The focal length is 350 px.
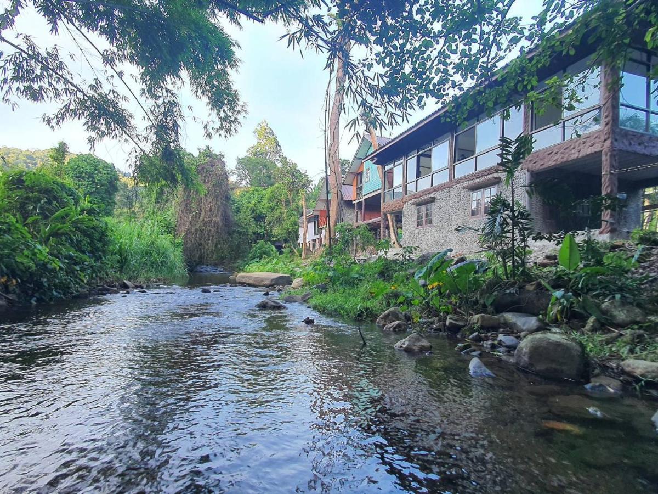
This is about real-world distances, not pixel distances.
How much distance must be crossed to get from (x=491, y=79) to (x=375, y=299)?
4.09m

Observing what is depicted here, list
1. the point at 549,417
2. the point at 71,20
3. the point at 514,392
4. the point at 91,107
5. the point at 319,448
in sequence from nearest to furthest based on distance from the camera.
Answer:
the point at 319,448 < the point at 549,417 < the point at 514,392 < the point at 71,20 < the point at 91,107

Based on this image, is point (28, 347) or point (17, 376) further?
point (28, 347)

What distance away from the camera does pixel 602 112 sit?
8836 mm

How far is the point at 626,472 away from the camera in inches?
66.7

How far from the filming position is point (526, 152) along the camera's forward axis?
5.17 meters

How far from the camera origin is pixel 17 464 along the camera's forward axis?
1628 millimetres

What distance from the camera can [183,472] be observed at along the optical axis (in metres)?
1.62

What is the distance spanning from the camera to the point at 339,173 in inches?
629

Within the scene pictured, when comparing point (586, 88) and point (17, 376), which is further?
point (586, 88)

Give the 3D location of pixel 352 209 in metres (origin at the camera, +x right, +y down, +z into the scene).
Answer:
(1.94, -3.05, 28.02)

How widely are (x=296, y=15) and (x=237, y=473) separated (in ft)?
15.0

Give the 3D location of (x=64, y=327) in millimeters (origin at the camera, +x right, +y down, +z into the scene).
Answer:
(-3602, 1094, 4699)

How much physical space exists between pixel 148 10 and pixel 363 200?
17.9m

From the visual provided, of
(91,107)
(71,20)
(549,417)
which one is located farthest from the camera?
(91,107)

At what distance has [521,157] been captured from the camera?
17.4 ft

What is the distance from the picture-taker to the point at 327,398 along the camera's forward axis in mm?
2574

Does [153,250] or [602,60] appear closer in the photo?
[602,60]

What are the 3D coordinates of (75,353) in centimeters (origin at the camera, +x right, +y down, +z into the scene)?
(-257, 108, 350)

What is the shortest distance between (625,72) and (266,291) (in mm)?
12229

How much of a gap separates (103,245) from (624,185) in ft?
53.3

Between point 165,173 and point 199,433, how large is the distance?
650cm

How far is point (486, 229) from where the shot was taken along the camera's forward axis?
528 centimetres
